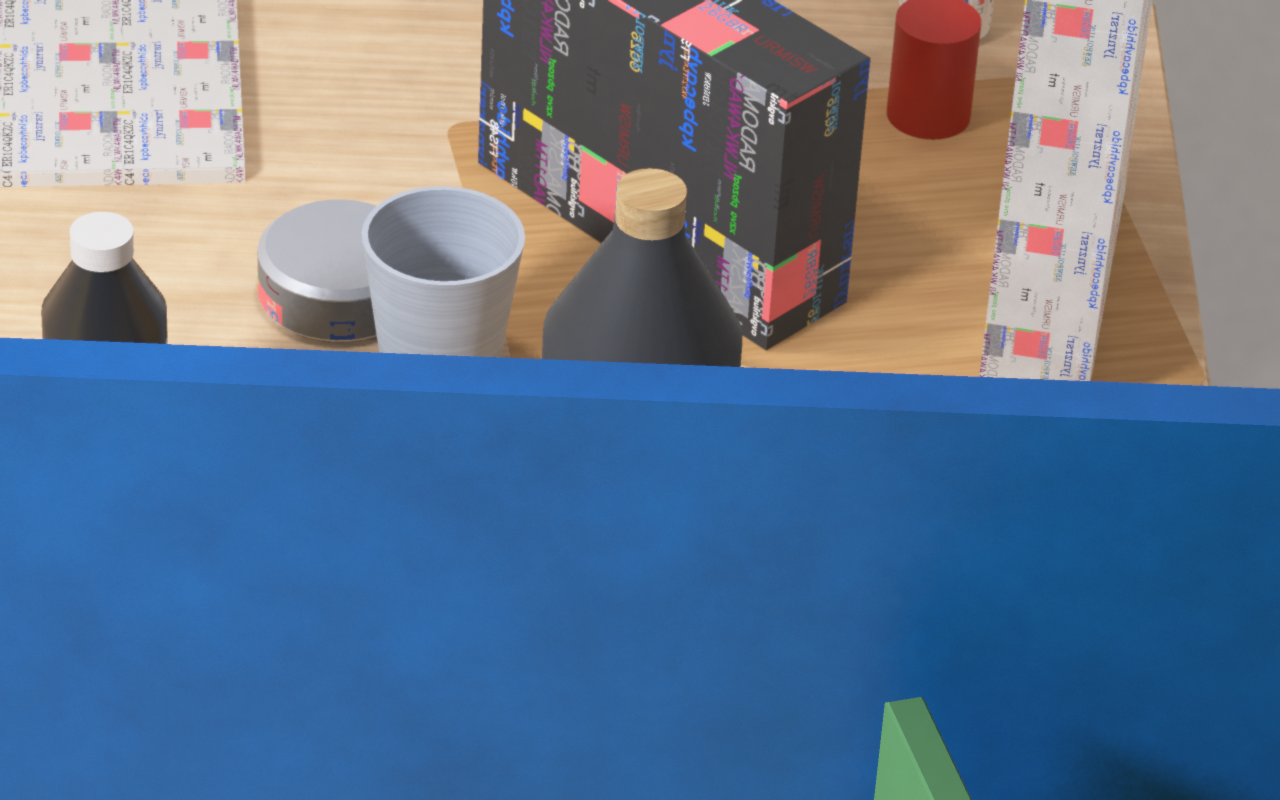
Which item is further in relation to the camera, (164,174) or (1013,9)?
(1013,9)

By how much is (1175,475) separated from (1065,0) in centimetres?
66.5

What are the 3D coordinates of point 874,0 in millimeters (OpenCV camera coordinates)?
(135, -230, 2626)

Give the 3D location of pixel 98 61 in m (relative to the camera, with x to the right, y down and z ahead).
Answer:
(-0.300, -0.187, 2.525)

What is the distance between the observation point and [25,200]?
2.44m

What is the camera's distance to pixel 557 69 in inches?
94.29

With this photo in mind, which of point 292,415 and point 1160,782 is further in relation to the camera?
point 1160,782

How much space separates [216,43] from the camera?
8.347 feet

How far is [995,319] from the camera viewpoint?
231.7 centimetres

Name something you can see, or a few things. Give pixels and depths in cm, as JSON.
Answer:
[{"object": "can", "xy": [318, 272], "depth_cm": 234.8}, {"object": "cup", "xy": [442, 271], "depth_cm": 233.4}]

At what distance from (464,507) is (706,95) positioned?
30.35 inches

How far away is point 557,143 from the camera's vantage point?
2.42 m

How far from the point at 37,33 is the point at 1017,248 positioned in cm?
59.8

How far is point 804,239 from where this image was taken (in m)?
2.34

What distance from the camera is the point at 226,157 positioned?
2.46 m

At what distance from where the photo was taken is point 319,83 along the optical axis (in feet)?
8.32

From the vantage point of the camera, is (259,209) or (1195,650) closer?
(1195,650)

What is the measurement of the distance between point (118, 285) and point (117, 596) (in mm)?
589
